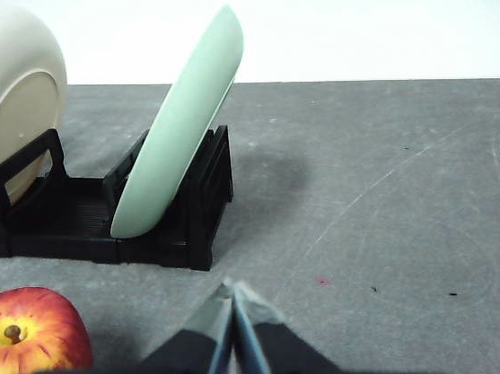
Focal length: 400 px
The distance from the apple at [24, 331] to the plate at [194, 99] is 15.6 cm.
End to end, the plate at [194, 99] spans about 17.1 cm.
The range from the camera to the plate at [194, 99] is 23.9 cm.
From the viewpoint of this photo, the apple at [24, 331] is 20.8 cm away.
